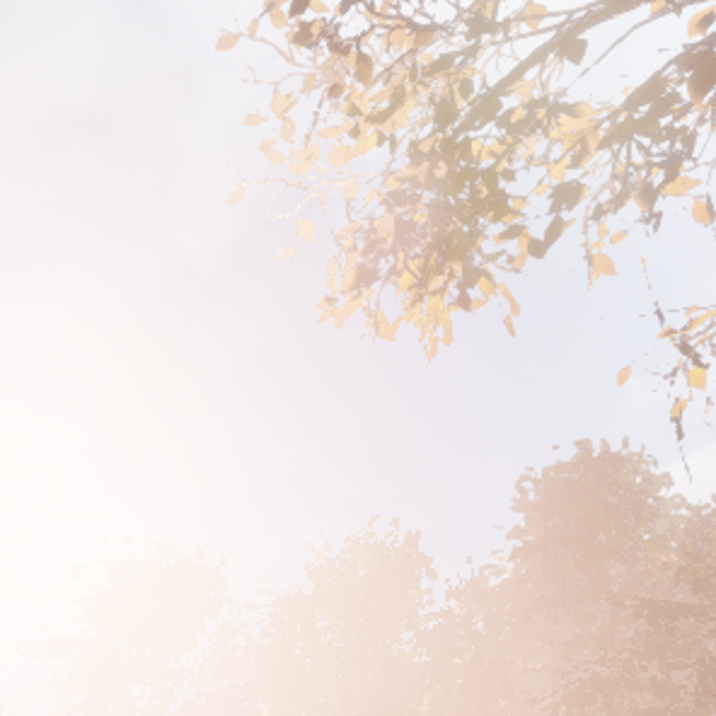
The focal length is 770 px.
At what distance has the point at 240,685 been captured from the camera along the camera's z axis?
213 ft

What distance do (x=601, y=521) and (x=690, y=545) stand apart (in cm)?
1015

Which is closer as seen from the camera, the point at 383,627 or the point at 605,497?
the point at 605,497

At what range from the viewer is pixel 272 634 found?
219 ft

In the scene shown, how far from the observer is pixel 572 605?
181ft

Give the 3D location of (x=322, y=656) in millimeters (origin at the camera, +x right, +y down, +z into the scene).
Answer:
(-3315, 24690, 68247)

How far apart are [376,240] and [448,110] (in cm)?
488

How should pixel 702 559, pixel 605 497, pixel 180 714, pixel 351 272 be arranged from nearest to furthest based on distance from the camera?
pixel 351 272 → pixel 702 559 → pixel 605 497 → pixel 180 714

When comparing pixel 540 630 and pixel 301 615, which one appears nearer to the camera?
pixel 301 615

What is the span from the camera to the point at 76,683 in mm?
66087

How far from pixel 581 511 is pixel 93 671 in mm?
45292

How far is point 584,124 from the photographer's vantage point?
21.7 m

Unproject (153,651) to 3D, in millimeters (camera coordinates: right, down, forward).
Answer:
(-17751, 24620, 67944)

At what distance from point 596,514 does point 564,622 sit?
93.1ft

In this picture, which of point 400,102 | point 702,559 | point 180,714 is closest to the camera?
point 400,102

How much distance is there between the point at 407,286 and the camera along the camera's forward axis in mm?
25230

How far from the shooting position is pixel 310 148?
21415 mm

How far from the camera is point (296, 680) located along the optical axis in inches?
2553

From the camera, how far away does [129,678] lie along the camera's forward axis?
67.1m

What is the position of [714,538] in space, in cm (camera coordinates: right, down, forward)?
(2372, 1169, 5560)

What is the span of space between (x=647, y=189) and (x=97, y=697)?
204ft

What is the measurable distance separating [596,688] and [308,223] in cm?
3845

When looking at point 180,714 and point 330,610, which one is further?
point 180,714
